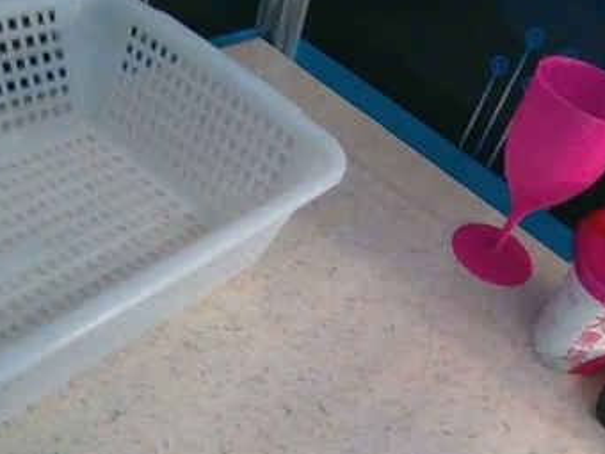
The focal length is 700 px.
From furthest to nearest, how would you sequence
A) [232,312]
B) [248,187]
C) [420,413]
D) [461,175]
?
[461,175] > [248,187] > [232,312] > [420,413]

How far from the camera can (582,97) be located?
0.506 metres

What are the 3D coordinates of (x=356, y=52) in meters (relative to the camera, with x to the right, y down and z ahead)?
(0.060, -0.187, 0.768)

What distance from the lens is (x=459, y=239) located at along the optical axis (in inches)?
23.08

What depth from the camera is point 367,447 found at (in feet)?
1.368

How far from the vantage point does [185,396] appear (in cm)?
41.7

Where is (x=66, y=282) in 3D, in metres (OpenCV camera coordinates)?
(-0.151, 0.036, 0.454)

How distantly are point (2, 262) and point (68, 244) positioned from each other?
4.3cm

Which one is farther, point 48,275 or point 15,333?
point 48,275

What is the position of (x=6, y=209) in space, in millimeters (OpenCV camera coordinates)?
(-200, -11, 488)

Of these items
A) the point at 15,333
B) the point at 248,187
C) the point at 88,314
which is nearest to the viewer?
the point at 88,314

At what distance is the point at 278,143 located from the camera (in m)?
0.481

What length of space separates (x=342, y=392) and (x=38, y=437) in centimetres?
18.3

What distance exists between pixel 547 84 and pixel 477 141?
199mm

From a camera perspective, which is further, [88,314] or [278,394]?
[278,394]

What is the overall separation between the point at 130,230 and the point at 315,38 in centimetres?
39.2

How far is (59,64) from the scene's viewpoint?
0.543 m

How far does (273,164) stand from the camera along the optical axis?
0.488 metres

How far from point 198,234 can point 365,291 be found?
0.130 metres

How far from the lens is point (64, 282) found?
45.3cm

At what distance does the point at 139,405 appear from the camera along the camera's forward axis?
0.406 meters

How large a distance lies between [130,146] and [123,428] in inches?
9.61
